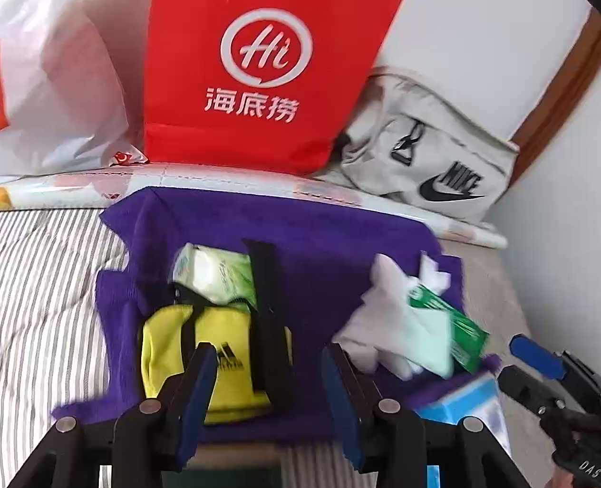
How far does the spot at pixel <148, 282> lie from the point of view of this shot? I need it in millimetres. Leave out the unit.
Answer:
183
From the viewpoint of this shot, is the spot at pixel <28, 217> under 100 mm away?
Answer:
No.
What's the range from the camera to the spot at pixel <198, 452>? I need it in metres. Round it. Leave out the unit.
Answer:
0.11
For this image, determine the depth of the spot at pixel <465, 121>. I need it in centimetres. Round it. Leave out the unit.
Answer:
34
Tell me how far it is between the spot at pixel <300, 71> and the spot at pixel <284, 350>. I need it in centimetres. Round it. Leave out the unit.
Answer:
25
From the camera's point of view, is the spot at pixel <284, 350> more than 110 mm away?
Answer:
Yes.
